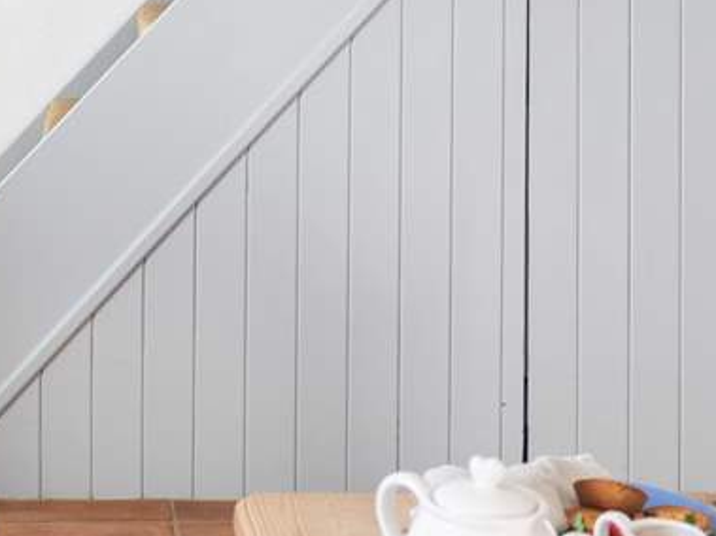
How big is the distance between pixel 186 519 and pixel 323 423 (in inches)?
12.1

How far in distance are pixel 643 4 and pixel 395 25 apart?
17.1 inches

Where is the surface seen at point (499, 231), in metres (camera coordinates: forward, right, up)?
(3.17, 0.25, 0.07)

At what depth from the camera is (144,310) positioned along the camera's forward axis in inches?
123

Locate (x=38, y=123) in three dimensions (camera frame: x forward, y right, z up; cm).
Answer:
(376, -69, 31)

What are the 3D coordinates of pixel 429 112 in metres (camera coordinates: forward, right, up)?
(3.15, 0.13, 0.28)

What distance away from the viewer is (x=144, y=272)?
3.11 meters

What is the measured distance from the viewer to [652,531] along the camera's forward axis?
147 cm

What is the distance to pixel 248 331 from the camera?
3.14 m

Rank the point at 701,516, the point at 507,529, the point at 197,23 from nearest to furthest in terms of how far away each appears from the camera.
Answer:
the point at 507,529 < the point at 701,516 < the point at 197,23

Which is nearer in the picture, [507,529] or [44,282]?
[507,529]

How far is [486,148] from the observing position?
316cm

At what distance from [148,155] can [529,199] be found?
0.68 m

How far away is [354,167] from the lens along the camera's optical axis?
3.14 metres

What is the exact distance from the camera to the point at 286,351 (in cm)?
316

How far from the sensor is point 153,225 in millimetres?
3095

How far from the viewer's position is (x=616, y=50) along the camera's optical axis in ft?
10.4

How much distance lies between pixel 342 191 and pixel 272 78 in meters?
0.24

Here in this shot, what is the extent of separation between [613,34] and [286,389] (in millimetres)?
853

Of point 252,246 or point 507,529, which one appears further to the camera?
point 252,246

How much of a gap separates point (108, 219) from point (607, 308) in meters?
0.90

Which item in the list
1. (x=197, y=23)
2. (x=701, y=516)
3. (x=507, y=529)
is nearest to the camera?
(x=507, y=529)

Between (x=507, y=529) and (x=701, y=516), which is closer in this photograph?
(x=507, y=529)
